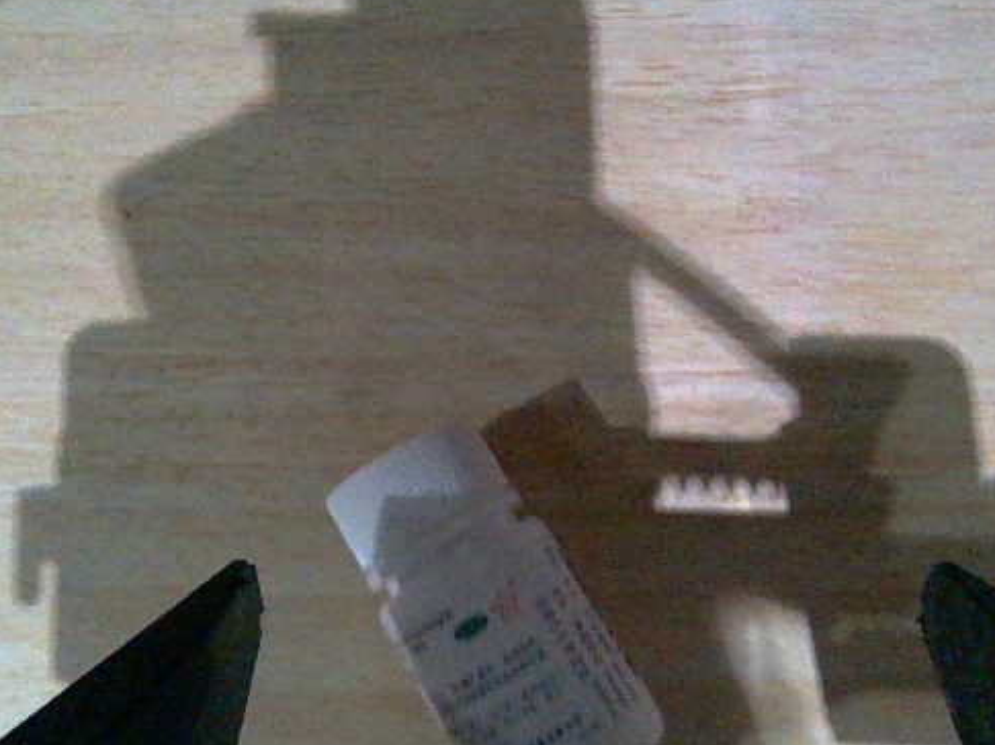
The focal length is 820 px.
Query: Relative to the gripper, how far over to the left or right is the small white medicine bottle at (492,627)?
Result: 1.2 cm left.
